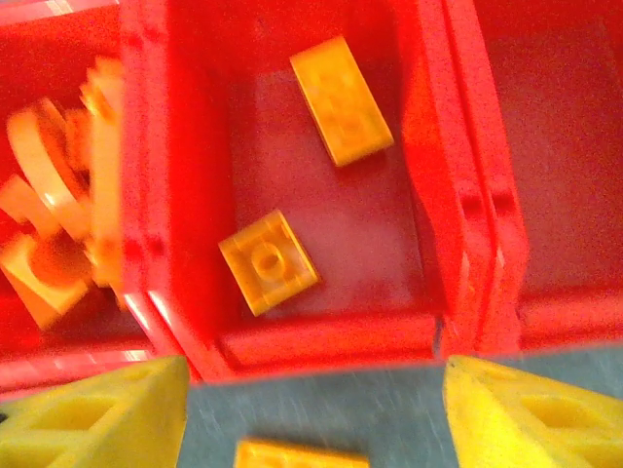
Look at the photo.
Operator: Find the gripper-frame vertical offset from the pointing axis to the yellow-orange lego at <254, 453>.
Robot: 10.6cm down
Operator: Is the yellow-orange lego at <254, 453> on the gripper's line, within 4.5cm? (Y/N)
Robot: N
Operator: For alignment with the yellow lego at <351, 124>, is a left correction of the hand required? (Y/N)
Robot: N
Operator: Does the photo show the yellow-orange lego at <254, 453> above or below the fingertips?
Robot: below
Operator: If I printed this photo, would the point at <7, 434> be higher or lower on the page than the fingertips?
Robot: lower
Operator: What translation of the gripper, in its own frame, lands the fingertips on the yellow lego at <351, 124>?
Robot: 1.8cm right; 3.6cm up; 13.0cm forward
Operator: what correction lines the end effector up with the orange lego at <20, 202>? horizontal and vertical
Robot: 15.1cm left; 0.1cm up
